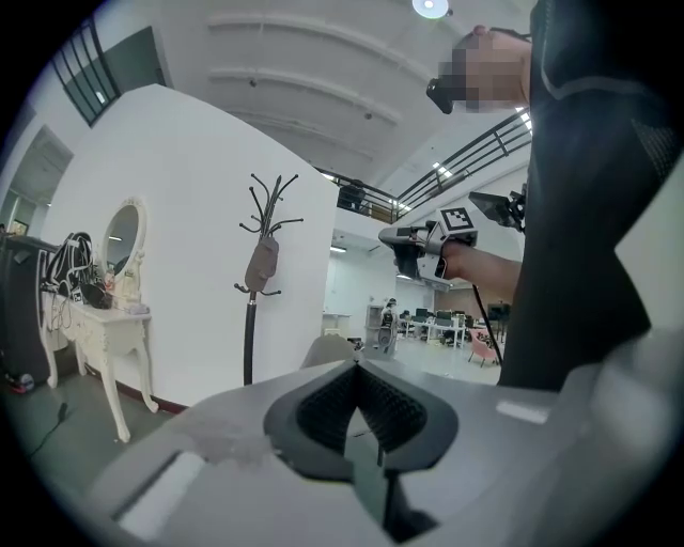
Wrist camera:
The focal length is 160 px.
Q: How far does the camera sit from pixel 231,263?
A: I'd estimate 0.98 m.
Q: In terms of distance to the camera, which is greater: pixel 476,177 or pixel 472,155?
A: Pixel 472,155 lies farther out.
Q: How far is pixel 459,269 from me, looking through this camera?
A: It's about 0.27 m away.
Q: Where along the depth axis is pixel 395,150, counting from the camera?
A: 4.07 m, roughly.
